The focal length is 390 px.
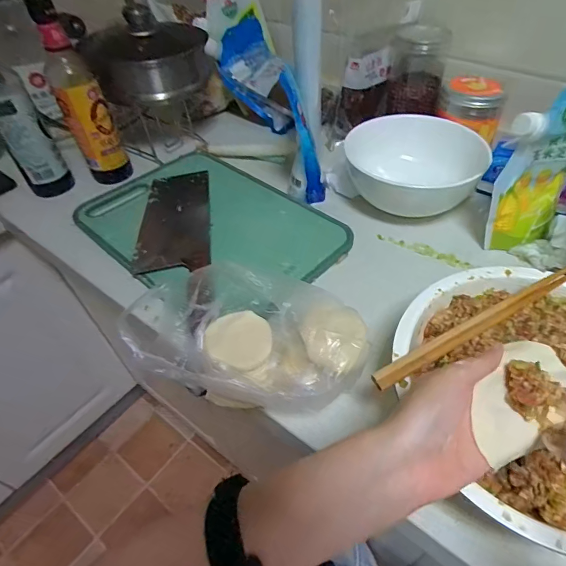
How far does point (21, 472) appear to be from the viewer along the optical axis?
0.940 meters

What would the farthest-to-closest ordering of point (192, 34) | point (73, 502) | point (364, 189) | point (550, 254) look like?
point (73, 502), point (192, 34), point (364, 189), point (550, 254)

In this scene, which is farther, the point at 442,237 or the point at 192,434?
the point at 192,434

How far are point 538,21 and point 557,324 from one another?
472 mm

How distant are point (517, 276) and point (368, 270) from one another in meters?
0.174

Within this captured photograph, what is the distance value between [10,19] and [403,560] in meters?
0.994

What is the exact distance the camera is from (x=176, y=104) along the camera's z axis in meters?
0.692

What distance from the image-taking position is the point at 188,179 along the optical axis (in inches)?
24.85

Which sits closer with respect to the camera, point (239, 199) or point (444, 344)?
point (444, 344)

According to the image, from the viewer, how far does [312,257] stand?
0.509 m

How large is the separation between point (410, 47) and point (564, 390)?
0.555 metres

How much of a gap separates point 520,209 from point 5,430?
1029mm

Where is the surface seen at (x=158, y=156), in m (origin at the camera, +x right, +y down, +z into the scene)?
(-0.219, -0.226, 0.724)

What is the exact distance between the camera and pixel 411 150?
58.9cm

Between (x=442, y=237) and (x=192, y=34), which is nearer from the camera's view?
(x=442, y=237)

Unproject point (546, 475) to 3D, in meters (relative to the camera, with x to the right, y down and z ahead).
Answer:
(0.197, 0.143, 0.276)

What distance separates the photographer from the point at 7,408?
840 mm

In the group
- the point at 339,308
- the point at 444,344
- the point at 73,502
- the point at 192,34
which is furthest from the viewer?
the point at 73,502

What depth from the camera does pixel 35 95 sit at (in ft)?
2.398

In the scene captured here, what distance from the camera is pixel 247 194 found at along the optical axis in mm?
604

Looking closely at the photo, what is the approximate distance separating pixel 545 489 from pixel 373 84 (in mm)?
601

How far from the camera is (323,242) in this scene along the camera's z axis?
527 mm

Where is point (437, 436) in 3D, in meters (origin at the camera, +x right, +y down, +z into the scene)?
(0.091, 0.089, 0.221)
